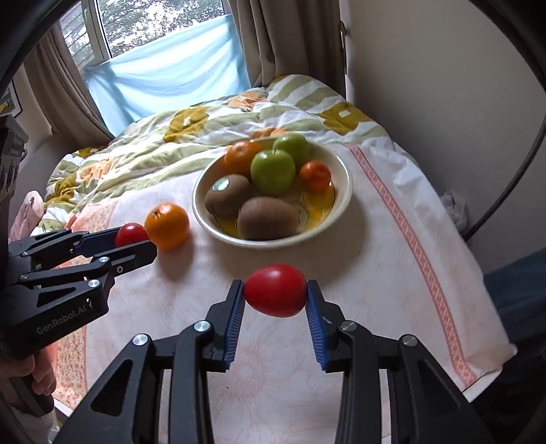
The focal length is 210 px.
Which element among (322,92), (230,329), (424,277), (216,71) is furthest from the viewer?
(216,71)

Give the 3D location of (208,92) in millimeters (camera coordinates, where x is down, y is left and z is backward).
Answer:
(-968, 447, -1149)

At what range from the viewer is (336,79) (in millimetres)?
1015

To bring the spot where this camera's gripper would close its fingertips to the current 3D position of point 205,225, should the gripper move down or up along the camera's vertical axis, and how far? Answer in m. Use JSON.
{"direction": "up", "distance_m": 0.045}

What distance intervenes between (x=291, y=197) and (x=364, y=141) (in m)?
0.450

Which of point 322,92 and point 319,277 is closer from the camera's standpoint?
point 319,277

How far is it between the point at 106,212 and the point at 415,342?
1.570 feet

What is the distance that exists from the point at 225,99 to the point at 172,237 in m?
1.142

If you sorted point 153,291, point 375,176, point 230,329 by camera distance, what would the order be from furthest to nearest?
point 375,176 → point 153,291 → point 230,329

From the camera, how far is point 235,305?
9.5cm

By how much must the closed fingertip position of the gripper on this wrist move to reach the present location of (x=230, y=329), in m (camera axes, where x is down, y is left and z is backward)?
(0.003, 0.019, 0.051)

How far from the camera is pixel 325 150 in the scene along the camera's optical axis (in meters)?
0.271

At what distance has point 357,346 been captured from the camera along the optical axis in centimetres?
6.5

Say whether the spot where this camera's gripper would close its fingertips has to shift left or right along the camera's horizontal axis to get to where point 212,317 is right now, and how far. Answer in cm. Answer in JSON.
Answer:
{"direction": "left", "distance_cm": 2.8}

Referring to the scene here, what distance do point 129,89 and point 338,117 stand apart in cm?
141.3

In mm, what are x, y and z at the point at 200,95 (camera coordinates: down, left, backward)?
(-952, 504, -1152)

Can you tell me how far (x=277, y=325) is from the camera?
182mm

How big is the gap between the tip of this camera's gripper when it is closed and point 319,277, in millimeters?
88

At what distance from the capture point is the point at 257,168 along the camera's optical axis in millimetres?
236

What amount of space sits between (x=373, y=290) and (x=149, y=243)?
205 mm

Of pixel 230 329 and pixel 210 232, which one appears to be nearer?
pixel 230 329

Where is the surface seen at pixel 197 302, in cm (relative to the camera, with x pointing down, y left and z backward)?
(7.3, 8.1, -20.4)

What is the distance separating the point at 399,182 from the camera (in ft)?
0.840

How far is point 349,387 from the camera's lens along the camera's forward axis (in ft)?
0.159

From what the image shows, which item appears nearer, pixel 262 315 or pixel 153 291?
pixel 262 315

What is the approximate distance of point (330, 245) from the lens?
0.224m

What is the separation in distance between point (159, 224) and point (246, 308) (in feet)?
0.442
